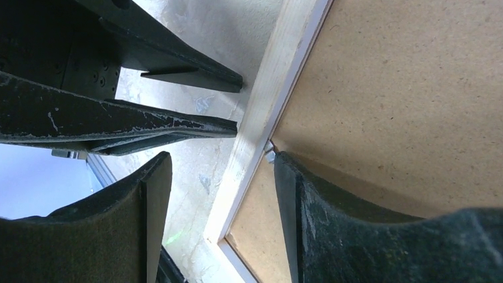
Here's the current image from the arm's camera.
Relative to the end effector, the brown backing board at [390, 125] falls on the right.
